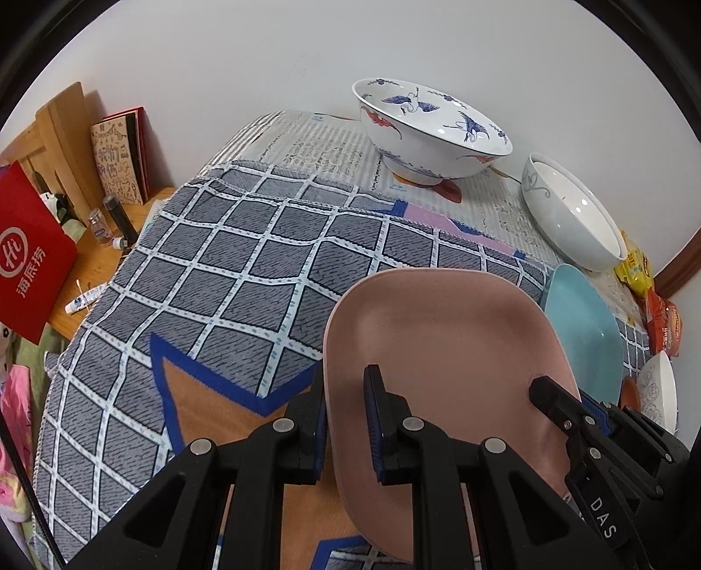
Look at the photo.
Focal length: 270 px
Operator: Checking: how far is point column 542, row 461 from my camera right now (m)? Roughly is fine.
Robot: Somewhere near 0.10 m.
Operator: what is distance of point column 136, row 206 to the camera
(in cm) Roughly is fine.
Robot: Approximately 42 cm.
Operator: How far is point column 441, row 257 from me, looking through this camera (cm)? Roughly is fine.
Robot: About 20 cm.
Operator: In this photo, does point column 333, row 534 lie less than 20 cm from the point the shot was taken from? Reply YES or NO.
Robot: YES
